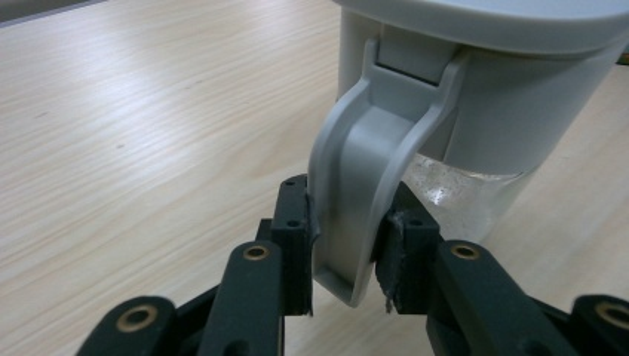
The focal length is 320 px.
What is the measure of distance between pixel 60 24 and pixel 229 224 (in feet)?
1.091

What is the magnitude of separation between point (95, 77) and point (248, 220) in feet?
0.662

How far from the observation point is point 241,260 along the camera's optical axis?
0.068 metres

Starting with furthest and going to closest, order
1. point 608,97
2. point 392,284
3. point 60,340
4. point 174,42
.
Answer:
point 174,42 → point 608,97 → point 60,340 → point 392,284

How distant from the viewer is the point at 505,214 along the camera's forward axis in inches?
6.50

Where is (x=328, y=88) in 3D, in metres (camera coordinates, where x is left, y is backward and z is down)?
(-0.010, -0.244, -0.068)

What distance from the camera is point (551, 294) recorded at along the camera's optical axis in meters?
0.138

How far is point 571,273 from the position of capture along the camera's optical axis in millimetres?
143

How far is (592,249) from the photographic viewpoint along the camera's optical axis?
0.494 feet

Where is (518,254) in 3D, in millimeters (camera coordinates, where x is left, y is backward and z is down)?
(-96, -151, 36)

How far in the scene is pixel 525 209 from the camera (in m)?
0.167

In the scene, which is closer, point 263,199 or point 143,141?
point 263,199

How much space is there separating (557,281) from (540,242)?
0.019m

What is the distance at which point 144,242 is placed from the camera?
0.522 ft

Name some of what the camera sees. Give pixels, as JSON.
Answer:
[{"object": "curved grey handle", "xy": [364, 200]}]

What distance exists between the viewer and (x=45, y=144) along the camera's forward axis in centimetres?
20.9

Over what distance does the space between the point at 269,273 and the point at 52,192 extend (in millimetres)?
184

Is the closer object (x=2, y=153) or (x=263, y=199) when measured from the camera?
(x=263, y=199)
